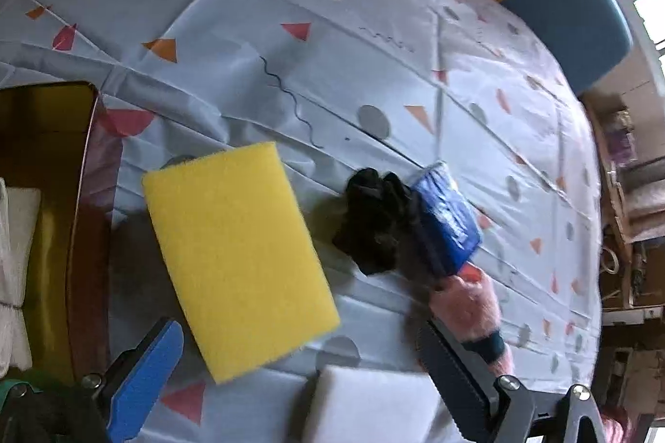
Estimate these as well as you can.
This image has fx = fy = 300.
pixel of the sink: no sink visible
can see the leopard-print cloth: no
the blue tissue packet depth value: 0.188 metres
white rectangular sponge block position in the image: (369, 414)
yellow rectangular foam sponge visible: yes
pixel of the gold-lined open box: (65, 127)
